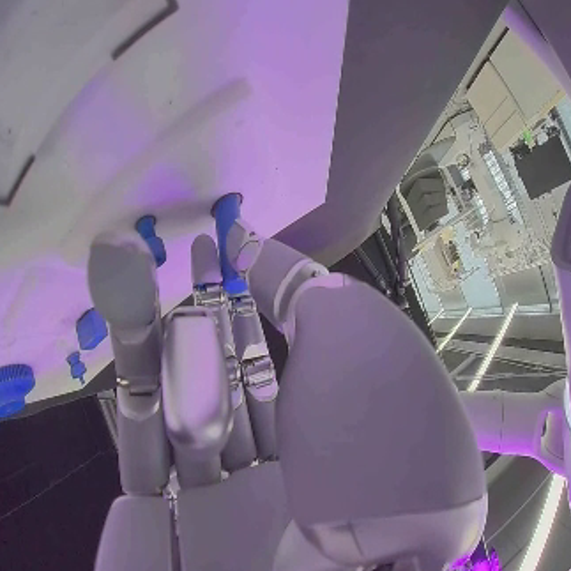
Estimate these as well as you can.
Query: What's the range from the camera to pixel (x=324, y=241)? [cm] Format: JSON
Result: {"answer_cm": 40.7}
Query: Compared with pixel (x=105, y=492), is pixel (x=281, y=181) farther from the camera? Format: JSON
Result: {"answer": false}
Query: Which is the closer of the two, pixel (x=354, y=236) or pixel (x=324, y=184)? Format: JSON
Result: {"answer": "pixel (x=324, y=184)"}
Query: What is the depth value of pixel (x=264, y=131)? [cm] Format: JSON
Result: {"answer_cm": 12.1}
Query: Estimate depth: pixel (x=419, y=76). [cm] Format: JSON
Result: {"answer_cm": 13.9}
